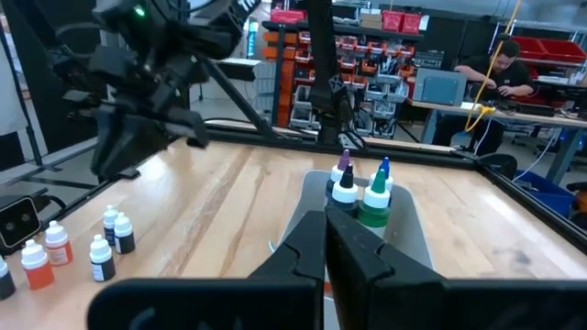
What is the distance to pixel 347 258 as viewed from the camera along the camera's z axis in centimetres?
7.4

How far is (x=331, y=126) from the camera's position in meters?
0.712

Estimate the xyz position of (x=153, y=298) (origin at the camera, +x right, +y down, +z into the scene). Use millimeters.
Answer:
(-17, 16, 36)

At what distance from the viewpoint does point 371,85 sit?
219.2 cm

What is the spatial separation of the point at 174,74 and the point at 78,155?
259.0 cm

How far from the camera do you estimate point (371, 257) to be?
2.67 inches

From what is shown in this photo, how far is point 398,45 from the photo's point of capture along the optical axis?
6.932ft

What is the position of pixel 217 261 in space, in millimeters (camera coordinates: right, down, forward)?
(-88, 109, 340)

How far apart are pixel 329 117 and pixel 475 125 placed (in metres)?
1.856

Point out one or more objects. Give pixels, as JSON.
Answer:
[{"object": "person", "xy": [500, 68]}]

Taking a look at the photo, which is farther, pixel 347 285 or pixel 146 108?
pixel 146 108

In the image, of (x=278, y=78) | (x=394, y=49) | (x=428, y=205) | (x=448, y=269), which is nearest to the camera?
(x=448, y=269)

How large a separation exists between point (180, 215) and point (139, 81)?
186mm

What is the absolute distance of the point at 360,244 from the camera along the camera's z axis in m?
0.075

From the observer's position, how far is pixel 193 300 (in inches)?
1.41

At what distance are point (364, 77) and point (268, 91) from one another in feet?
2.838

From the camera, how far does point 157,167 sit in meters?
0.552

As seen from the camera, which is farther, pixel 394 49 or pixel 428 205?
pixel 394 49
